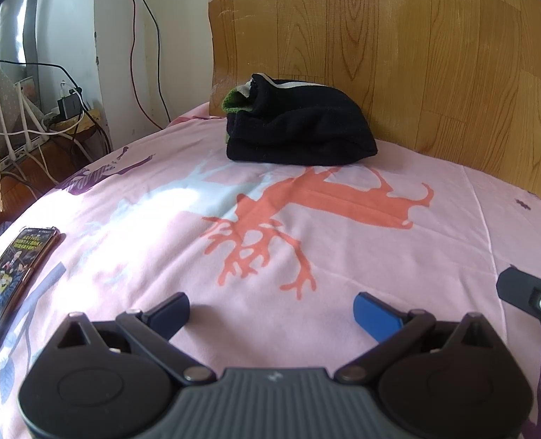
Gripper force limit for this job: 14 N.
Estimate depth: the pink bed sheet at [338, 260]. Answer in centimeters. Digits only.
19.7

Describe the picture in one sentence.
A folded dark garment lies on a bed with a pink patterned sheet, in front of a wooden headboard, with black gripper parts in the foreground.

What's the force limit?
14 N

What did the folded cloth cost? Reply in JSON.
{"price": null, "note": "can't tell from the photo"}

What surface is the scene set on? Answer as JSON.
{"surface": "bed"}

